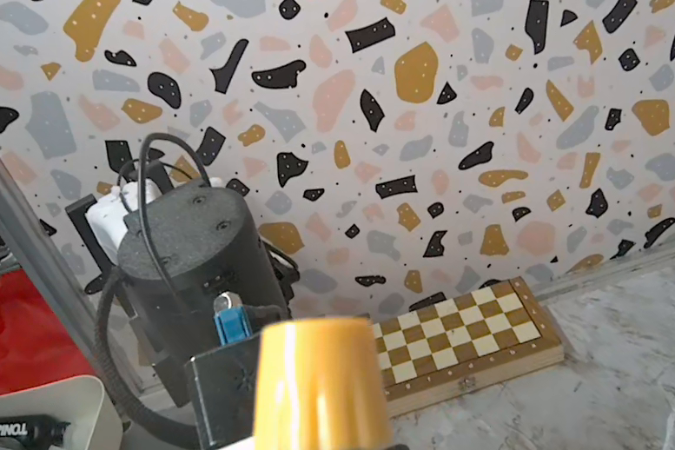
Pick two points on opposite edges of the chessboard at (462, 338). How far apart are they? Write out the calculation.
True span ~ 11.7 cm
Edge pixels: (450, 299), (479, 387)
Span in pixels = sqrt((479 - 450)**2 + (387 - 299)**2) = 93 px
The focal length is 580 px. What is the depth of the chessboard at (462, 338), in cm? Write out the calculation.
Distance = focal length * true span / span in pixels = 580 * 11.7 / 93 = 73.0 cm
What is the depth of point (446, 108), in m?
0.704
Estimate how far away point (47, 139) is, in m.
0.637
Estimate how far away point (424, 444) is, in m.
0.652
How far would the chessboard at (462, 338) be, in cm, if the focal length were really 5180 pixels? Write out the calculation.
Distance = focal length * true span / span in pixels = 5180 * 11.7 / 93 = 651.7 cm
